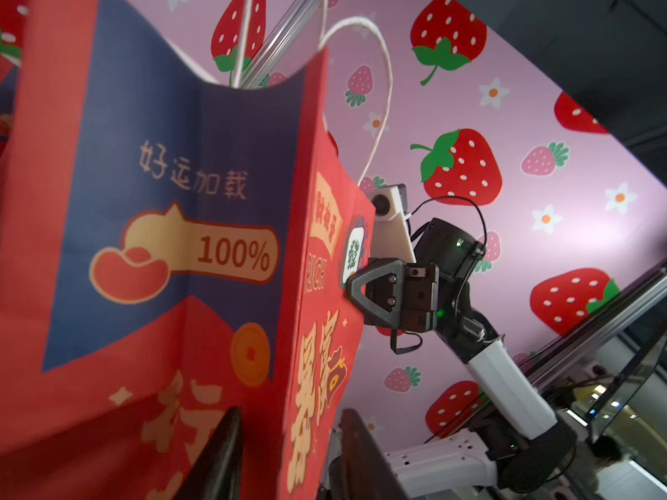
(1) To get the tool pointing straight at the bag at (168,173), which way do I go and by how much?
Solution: 4.0 cm to the left and 7.1 cm up
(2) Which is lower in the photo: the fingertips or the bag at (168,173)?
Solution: the fingertips
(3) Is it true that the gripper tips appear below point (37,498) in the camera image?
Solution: no
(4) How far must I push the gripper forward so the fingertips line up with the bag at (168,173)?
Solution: 2.5 cm
